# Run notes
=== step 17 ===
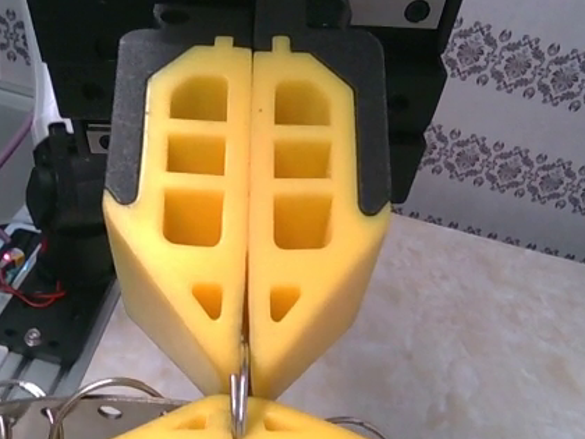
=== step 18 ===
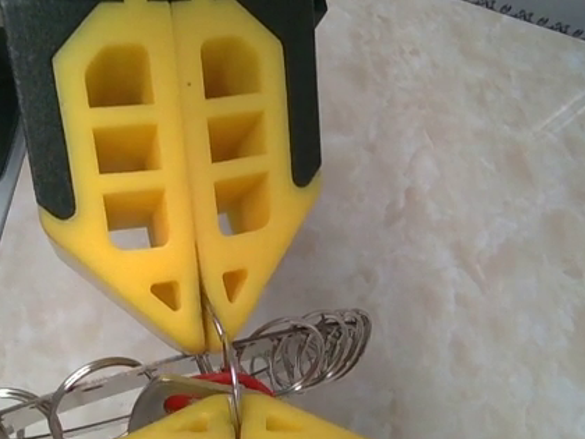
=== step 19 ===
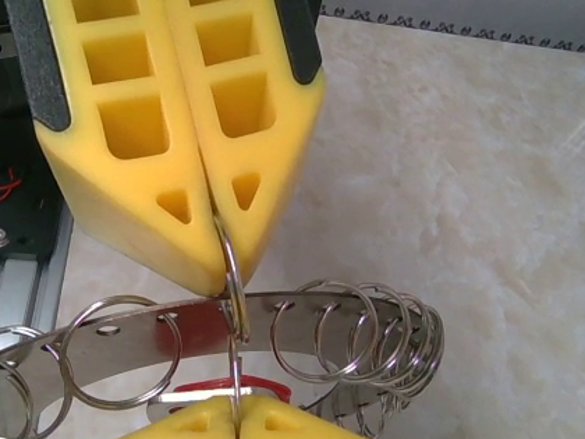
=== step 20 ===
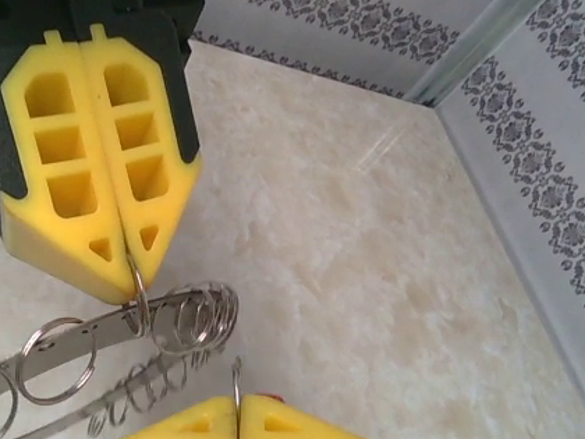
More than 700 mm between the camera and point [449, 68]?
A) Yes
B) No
A
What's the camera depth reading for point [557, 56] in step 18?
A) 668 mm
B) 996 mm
A
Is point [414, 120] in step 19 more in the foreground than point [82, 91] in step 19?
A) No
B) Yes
A
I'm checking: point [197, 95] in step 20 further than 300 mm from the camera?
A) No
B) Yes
B
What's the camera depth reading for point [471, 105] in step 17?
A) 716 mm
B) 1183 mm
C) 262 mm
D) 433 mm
A
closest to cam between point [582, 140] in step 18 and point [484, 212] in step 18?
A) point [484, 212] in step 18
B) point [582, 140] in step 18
A
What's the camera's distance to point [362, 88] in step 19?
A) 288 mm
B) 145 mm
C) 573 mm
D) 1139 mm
C
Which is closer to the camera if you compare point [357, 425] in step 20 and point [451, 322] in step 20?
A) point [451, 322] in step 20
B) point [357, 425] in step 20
B
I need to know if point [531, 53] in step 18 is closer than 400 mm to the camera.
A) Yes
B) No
B
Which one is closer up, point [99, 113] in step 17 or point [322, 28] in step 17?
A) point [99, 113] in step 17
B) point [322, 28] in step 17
B
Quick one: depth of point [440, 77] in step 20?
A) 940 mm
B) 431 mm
A
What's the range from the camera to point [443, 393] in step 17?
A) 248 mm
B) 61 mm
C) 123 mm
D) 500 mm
D
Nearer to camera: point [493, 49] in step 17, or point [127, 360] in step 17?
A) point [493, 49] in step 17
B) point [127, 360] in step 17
B
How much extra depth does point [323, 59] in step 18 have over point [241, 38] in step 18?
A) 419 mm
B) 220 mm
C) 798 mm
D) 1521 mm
A
